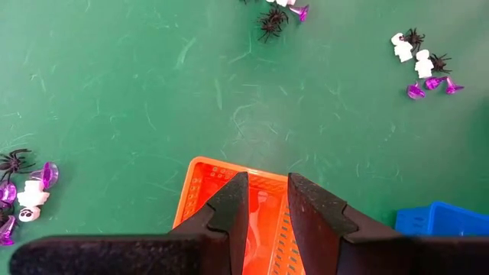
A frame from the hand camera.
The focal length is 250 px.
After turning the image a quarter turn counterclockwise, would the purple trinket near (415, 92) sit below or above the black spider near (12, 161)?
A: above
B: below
A

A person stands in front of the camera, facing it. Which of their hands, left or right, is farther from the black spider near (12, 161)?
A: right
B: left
B

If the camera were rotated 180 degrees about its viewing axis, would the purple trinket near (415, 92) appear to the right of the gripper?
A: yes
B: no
B

